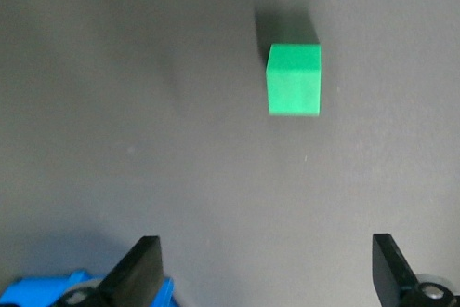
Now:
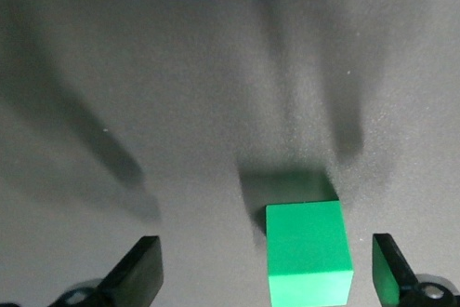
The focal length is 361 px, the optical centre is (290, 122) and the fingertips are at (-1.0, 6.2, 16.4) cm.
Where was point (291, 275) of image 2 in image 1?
[281, 71]
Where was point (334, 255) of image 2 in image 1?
[310, 65]
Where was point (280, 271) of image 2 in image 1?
[274, 68]
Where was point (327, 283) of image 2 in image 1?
[305, 85]
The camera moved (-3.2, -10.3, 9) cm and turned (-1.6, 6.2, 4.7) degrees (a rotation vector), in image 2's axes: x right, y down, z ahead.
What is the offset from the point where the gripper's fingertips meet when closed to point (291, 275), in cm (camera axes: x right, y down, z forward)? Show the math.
Same point in image 1: (281, 71)
Lens distortion: small
Corrected for the turn = (281, 71) rotated by (1.6, -6.2, -4.7) degrees = (237, 63)
Parallax in y = 63 - 275 = -212 px
Pixels from centre = 63 - 122 = -59 px
Depth = (focal length * move down - pixels from centre * move ahead) / parallax = (361 * (-10.3) - (-59) * 9) / (-212) = (-3718.3 - (-531)) / (-212) = -3187.3 / (-212) = 15.0 cm
Right of the camera = (x - centre x) * depth / focal length = (291 - 290) * 15.0 / 361 = 0.0 cm
Down from the camera = (y - centre y) * depth / focal length = (275 - 122) * 15.0 / 361 = 6.4 cm
From the fingertips = (right, down, depth) - fingertips = (0.0, 6.4, 15.0) - (-1.0, 6.2, 16.4) = (1.0, 0.2, -1.4) cm
If I closed now, would that point be between the fingertips? yes
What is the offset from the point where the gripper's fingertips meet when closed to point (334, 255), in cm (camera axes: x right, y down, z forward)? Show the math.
Same point in image 1: (310, 65)
Lens distortion: small
Corrected for the turn = (310, 65) rotated by (1.6, -6.2, -4.7) degrees = (266, 55)
Parallax in y = 55 - 255 = -200 px
Pixels from centre = 55 - 122 = -67 px
Depth = (focal length * move down - pixels from centre * move ahead) / parallax = (361 * (-10.3) - (-67) * 9) / (-200) = (-3718.3 - (-603)) / (-200) = -3115.3 / (-200) = 15.6 cm
Right of the camera = (x - centre x) * depth / focal length = (334 - 290) * 15.6 / 361 = 1.9 cm
Down from the camera = (y - centre y) * depth / focal length = (255 - 122) * 15.6 / 361 = 5.7 cm
From the fingertips = (right, down, depth) - fingertips = (1.9, 5.7, 15.6) - (-1.0, 6.2, 16.4) = (2.9, -0.5, -0.8) cm
If I closed now, would that point be between the fingertips? maybe
